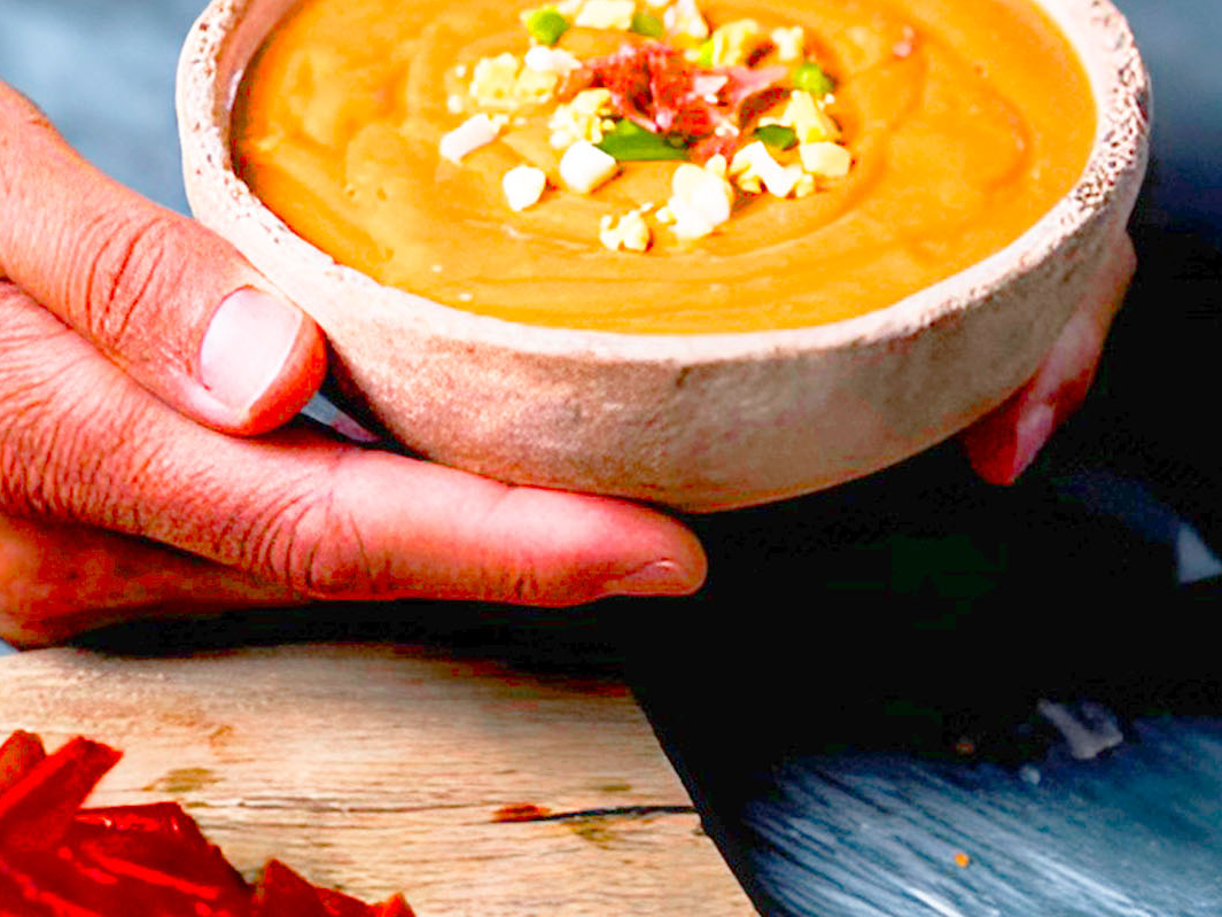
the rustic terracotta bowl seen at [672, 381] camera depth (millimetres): 350
